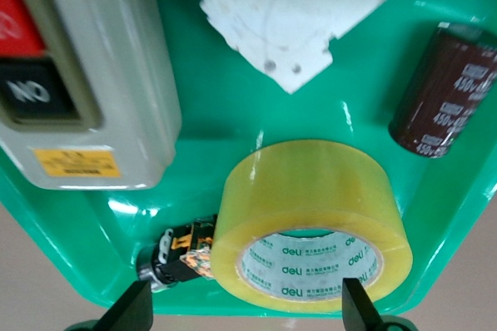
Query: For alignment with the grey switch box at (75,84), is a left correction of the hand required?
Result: yep
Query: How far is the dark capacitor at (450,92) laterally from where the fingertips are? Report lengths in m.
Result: right 0.081 meters
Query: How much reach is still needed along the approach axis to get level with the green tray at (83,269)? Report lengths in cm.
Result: 6.0 centimeters
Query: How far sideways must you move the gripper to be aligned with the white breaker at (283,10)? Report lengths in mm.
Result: right 15 millimeters
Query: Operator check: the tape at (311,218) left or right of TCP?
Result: right
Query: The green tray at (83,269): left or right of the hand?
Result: left
